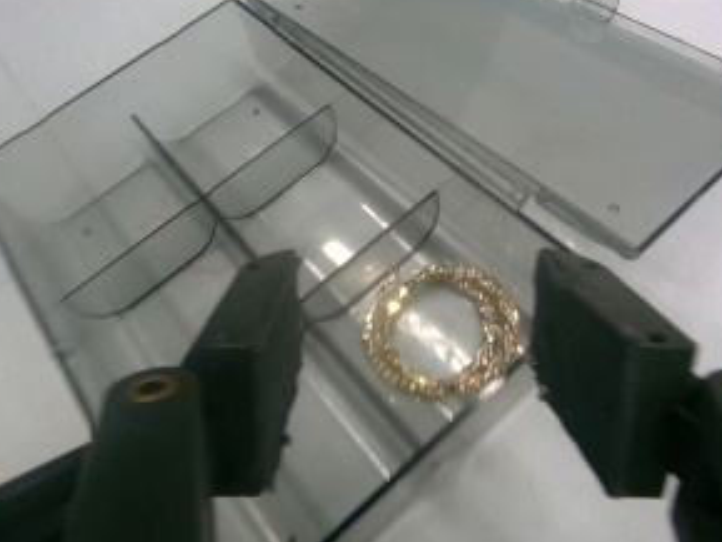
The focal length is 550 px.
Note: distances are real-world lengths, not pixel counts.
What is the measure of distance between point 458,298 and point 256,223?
0.276 feet

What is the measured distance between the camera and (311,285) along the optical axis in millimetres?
197

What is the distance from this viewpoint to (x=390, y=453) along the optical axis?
16.5cm

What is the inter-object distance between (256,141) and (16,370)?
12.9 cm

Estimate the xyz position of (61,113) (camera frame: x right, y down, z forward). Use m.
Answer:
(-0.112, -0.059, 0.203)

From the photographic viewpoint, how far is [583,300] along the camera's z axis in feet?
0.262

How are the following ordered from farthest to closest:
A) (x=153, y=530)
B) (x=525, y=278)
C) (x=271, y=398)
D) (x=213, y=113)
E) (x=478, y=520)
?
(x=213, y=113) > (x=525, y=278) > (x=478, y=520) > (x=271, y=398) > (x=153, y=530)

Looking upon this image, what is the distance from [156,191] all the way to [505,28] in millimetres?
169

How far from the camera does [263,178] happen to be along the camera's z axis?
20.7 cm

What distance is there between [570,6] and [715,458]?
0.235 m

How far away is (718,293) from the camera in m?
0.171

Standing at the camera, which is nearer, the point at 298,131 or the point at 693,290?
the point at 693,290

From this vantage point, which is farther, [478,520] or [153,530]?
[478,520]

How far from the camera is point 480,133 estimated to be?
21.5 cm

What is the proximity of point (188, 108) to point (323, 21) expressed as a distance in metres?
0.080

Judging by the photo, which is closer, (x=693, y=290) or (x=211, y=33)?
(x=693, y=290)

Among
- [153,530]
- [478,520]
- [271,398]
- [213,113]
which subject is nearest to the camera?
[153,530]

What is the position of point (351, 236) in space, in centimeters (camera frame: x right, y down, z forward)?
(-0.4, -1.3, 20.3)

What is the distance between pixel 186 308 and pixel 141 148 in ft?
0.264

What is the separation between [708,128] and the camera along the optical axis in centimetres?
19.9

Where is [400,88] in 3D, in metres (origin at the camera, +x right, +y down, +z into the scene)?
(0.017, -0.079, 0.232)

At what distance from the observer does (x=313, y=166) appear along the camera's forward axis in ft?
0.721

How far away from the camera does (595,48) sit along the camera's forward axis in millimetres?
226
